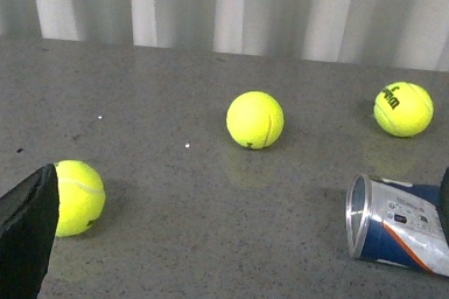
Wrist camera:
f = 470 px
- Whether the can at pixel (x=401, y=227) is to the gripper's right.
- yes
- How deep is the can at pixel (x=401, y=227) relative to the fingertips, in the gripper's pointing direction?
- 0.207 m
